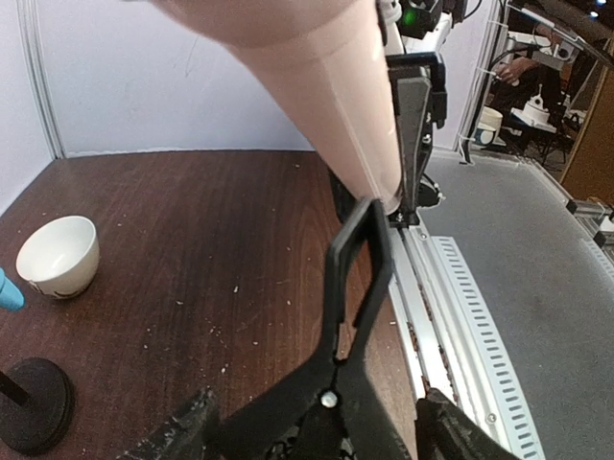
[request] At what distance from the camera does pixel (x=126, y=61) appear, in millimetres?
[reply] 540 millimetres
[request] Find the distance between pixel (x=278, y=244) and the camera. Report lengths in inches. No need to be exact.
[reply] 17 inches
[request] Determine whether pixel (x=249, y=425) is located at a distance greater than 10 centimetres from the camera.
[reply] Nope
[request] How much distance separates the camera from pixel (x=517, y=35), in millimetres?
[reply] 510 millimetres
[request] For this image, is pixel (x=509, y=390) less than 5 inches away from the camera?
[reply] Nope
